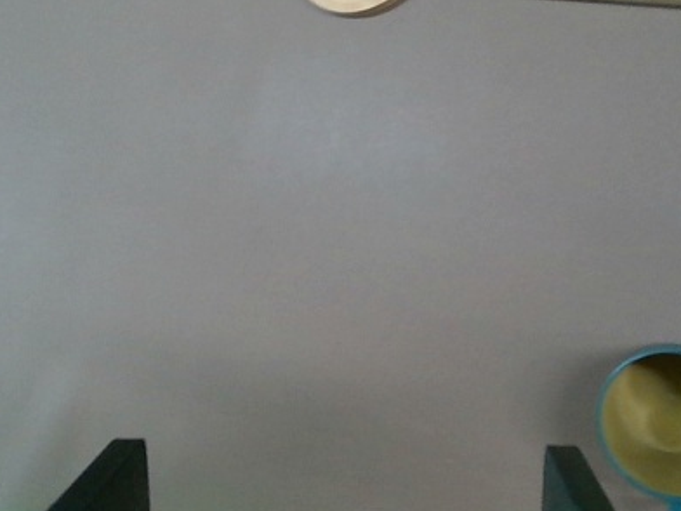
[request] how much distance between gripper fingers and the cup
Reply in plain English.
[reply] Distance from the fingertips to the cup: 14.2 inches.
